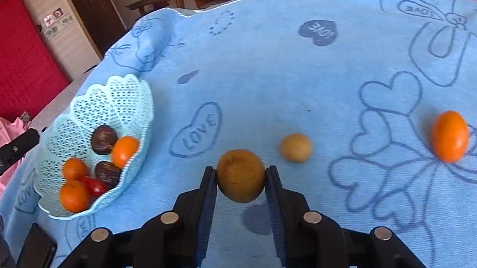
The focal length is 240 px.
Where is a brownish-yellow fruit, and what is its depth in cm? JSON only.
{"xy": [241, 174], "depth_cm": 11.0}
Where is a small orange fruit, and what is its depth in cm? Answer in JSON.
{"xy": [74, 196], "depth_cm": 19.6}
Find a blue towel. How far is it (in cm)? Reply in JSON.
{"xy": [356, 69], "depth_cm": 24.6}
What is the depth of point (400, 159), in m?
0.160
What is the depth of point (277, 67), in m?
0.299
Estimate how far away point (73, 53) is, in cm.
280.9
